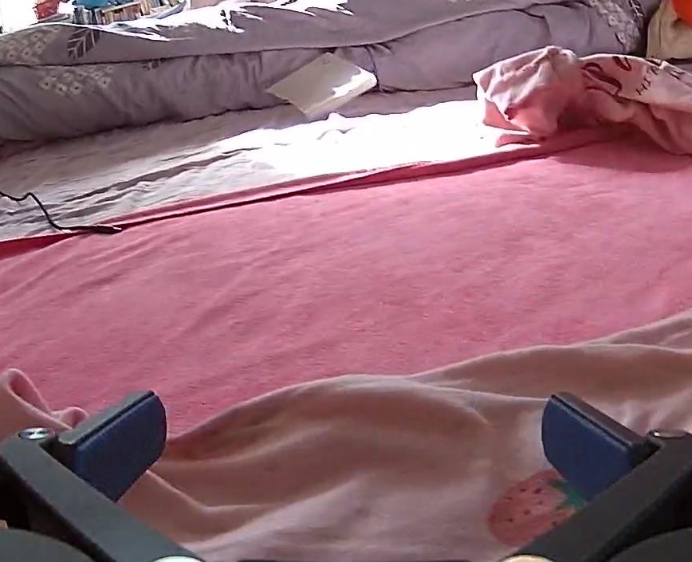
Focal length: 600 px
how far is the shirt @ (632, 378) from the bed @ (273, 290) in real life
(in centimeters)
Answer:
About 22.4 cm.
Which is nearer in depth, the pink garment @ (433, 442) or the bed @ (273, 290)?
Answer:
The pink garment is nearer.
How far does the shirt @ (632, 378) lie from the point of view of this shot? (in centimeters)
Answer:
It's 20.4 cm away.
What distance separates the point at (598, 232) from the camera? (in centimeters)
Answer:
I'd estimate 38.5 cm.
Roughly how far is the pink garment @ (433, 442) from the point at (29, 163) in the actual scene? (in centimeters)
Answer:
Straight line: 90.8 cm.
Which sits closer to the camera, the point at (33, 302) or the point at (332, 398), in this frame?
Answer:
The point at (332, 398), by the look of it.
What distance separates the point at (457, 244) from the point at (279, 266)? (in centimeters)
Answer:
I get 12.0 cm.
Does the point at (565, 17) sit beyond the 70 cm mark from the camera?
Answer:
Yes.
